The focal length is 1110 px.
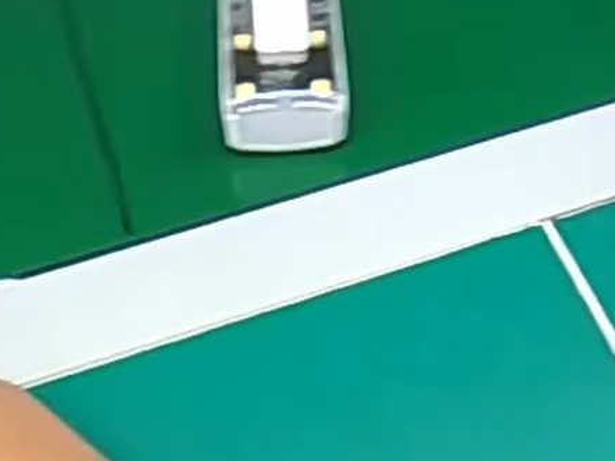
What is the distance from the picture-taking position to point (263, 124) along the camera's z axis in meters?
0.41

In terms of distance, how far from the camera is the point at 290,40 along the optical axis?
1.368ft

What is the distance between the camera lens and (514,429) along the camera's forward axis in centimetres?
36.7

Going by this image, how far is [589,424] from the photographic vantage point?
36.6 cm

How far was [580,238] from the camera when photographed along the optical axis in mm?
406

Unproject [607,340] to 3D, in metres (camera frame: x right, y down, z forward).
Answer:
(0.102, 0.037, 0.378)

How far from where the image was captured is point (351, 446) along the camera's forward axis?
0.36m

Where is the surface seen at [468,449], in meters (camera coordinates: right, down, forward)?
(0.052, 0.071, 0.364)

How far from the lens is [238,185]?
0.43 metres

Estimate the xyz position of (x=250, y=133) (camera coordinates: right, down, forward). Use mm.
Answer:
(-21, -36, 410)

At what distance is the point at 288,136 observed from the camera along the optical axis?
1.345ft

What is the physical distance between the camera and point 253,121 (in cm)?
40.7
